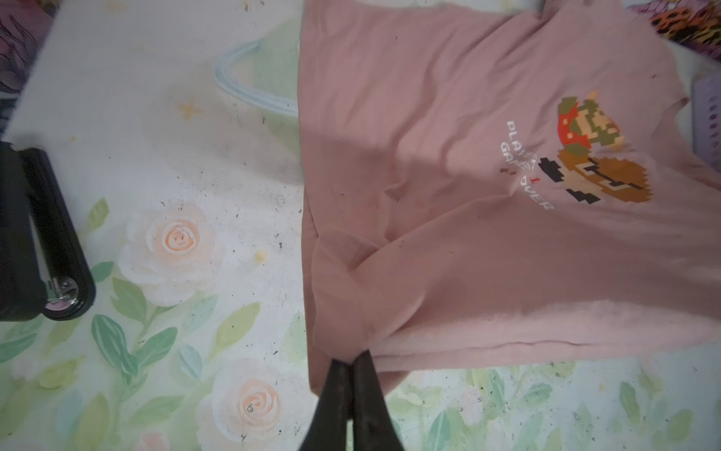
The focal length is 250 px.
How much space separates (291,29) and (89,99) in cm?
23.2

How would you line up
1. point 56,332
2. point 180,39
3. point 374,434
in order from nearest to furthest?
point 374,434, point 56,332, point 180,39

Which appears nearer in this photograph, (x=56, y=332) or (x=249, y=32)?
(x=56, y=332)

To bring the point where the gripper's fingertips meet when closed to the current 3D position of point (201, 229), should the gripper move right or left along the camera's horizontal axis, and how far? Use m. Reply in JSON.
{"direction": "left", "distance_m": 0.158}

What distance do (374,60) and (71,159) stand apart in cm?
34.7

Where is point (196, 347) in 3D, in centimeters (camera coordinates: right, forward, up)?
(-15.5, 25.3, -12.2)

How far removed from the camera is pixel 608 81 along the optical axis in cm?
38.1

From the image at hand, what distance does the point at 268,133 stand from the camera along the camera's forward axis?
0.29 meters

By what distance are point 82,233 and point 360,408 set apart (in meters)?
0.33

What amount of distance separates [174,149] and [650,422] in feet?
2.18

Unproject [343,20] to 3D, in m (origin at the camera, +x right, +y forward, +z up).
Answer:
(-0.011, 0.325, 0.237)

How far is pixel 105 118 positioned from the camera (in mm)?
266

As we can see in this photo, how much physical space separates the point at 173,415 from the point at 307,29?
0.42 meters

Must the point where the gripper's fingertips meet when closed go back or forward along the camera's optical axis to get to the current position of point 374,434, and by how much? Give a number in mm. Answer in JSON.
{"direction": "back", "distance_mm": 36}

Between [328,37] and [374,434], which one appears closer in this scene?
[374,434]

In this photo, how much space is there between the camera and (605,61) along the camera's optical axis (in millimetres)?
386

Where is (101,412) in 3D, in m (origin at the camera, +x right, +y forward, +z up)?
(-0.231, 0.234, -0.169)

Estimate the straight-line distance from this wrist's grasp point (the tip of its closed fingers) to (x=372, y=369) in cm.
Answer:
1.7

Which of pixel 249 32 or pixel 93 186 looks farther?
pixel 249 32

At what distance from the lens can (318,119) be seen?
30.1 centimetres

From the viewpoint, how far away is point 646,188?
0.34 metres

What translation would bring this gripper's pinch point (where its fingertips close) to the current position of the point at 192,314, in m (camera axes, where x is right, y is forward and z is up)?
(-0.160, 0.162, -0.041)

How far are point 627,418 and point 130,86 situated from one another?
0.70 m

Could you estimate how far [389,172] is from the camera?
0.30 m

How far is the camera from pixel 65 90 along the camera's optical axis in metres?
0.26

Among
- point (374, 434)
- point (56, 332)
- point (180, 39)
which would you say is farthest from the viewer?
point (180, 39)

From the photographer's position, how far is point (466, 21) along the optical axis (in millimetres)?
356
